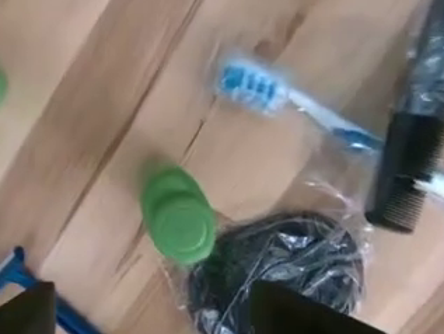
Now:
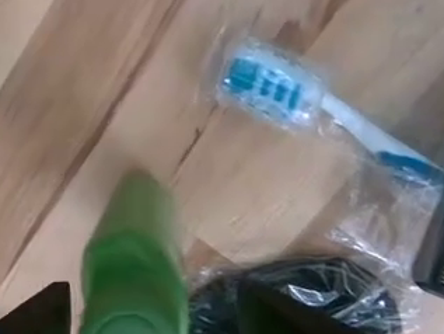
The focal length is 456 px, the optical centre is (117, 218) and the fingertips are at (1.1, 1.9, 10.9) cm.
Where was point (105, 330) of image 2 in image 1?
[169, 219]
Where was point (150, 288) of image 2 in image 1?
[198, 197]
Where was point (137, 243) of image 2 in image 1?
[181, 179]
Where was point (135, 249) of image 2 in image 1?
[179, 184]
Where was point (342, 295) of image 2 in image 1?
[316, 238]
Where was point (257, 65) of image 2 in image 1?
[242, 68]
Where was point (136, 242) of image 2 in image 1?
[180, 178]
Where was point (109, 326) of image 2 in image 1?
[171, 216]
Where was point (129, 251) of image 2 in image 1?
[175, 187]
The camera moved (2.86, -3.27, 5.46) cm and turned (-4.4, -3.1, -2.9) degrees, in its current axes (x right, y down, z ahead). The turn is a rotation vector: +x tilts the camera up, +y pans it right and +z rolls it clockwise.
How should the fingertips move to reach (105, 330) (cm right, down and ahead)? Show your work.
Match in image 1: (169, 219)
Lens distortion: small
Corrected for the turn = (169, 219) rotated by (4.4, 3.1, 2.9) degrees = (195, 187)
Parallax in y = 187 − 330 = -143 px
Pixels from centre = 187 − 218 = -31 px
Depth = (focal length × move down − pixels from centre × move ahead) ÷ parallax = (456 × (-3.27) − (-31) × 5.46) ÷ (-143) = (-1491.12 − (-169.26)) ÷ (-143) = -1321.86 ÷ (-143) = 9.2 cm
Right of the camera = (x − centre x) × depth ÷ focal length = (105 − 117) × 9.2 ÷ 456 = -0.2 cm
Down from the camera = (y − centre y) × depth ÷ focal length = (330 − 218) × 9.2 ÷ 456 = 2.3 cm
Offset = (right, down, depth) − fingertips = (-0.2, 2.3, 9.2) − (1.1, 1.9, 10.9) = (-1.3, 0.4, -1.7) cm
Between the fingers? yes
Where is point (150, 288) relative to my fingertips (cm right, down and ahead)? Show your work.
Match in image 1: (198, 197)
Lens distortion: small
Corrected for the turn = (198, 197) rotated by (4.4, 3.1, 2.9) degrees = (226, 166)
Parallax in y = 166 − 288 = -122 px
Pixels from centre = 166 − 218 = -52 px
Depth = (focal length × move down − pixels from centre × move ahead) ÷ parallax = (456 × (-3.27) − (-52) × 5.46) ÷ (-122) = (-1491.12 − (-283.92)) ÷ (-122) = -1207.2 ÷ (-122) = 9.9 cm
Right of the camera = (x − centre x) × depth ÷ focal length = (150 − 117) × 9.9 ÷ 456 = 0.7 cm
Down from the camera = (y − centre y) × depth ÷ focal length = (288 − 218) × 9.9 ÷ 456 = 1.5 cm
Offset = (right, down, depth) − fingertips = (0.7, 1.5, 9.9) − (1.1, 1.9, 10.9) = (-0.4, -0.4, -1.0) cm
Between the fingers? yes
